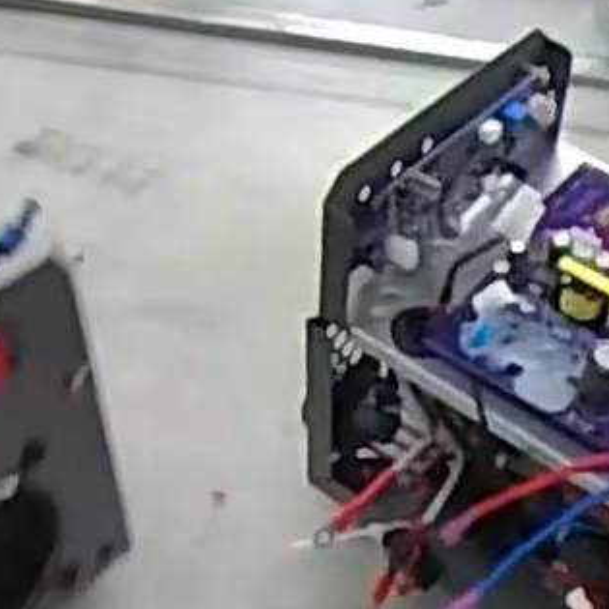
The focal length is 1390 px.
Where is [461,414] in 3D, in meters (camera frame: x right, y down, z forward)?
(0.062, 0.044, 0.554)

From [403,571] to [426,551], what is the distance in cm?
1.4

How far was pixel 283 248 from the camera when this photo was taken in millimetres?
837

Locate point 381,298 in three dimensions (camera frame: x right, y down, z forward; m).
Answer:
(0.033, -0.002, 0.589)

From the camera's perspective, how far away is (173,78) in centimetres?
94.1

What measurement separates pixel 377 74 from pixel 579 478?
47.0 cm

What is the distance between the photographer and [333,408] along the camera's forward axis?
2.129 ft

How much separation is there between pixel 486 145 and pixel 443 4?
42.8 centimetres

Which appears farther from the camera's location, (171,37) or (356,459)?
(171,37)

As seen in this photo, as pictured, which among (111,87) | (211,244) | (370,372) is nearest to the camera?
(370,372)

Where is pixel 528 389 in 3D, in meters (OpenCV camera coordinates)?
(0.087, 0.033, 0.537)

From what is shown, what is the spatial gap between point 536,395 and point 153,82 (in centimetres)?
48.5

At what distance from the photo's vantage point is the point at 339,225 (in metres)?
0.543

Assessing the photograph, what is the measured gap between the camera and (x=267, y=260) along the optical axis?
832mm

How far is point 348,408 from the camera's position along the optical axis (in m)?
0.661

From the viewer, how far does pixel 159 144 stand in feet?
2.967

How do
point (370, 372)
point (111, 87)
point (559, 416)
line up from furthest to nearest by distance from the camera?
1. point (111, 87)
2. point (370, 372)
3. point (559, 416)

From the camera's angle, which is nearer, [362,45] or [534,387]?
[534,387]

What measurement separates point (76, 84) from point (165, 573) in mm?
408

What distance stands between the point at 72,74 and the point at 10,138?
8.7 centimetres

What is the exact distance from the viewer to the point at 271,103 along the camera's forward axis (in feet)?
3.026

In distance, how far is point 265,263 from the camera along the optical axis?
0.831 meters
